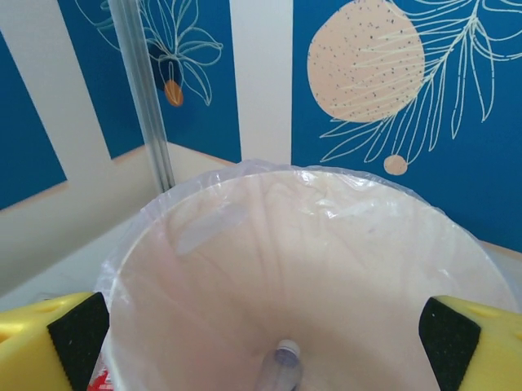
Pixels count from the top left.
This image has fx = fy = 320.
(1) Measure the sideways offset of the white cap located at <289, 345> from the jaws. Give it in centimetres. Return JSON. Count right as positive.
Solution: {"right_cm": 3.6}
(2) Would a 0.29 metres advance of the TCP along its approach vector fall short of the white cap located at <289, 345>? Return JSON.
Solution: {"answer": false}
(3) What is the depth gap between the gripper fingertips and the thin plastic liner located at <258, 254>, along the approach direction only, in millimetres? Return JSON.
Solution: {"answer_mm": 228}
